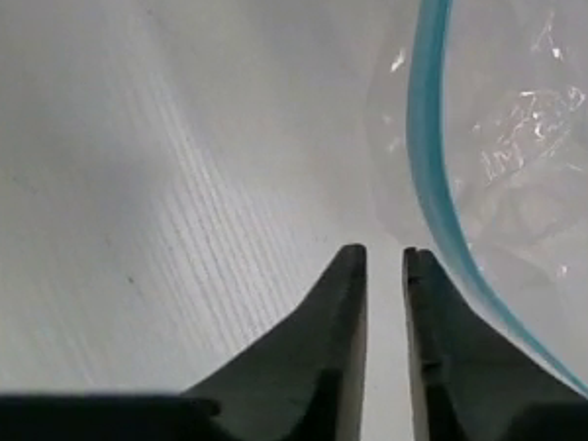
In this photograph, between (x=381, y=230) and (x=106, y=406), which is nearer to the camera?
(x=106, y=406)

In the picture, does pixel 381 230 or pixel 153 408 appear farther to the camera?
pixel 381 230

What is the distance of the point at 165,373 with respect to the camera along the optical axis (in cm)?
29.9

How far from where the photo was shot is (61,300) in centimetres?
28.5

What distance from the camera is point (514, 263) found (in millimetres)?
337

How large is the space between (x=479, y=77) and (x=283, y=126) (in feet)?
0.294

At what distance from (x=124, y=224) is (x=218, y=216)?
34 mm

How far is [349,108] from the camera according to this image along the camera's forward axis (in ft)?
1.000

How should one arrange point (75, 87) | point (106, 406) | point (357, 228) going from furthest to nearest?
point (357, 228), point (75, 87), point (106, 406)

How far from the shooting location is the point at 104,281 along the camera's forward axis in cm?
28.8

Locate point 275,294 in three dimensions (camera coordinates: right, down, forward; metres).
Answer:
(-0.006, 0.029, 0.307)

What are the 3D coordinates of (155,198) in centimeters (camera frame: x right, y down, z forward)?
(-4.9, -0.8, 28.9)

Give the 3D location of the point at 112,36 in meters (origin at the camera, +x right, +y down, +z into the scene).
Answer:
(-0.063, -0.065, 0.276)

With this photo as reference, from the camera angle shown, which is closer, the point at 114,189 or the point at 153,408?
the point at 153,408

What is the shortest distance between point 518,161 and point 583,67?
0.181 feet

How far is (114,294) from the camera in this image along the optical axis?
289 mm

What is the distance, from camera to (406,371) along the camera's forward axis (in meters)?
0.328

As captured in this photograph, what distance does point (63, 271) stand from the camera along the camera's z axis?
11.16 inches

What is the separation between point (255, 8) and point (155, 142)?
0.062 metres

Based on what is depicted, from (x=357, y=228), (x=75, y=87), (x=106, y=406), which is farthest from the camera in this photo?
(x=357, y=228)

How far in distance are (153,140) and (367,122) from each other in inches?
3.30

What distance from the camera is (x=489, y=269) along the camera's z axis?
0.333m

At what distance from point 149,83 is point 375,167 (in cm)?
9.4
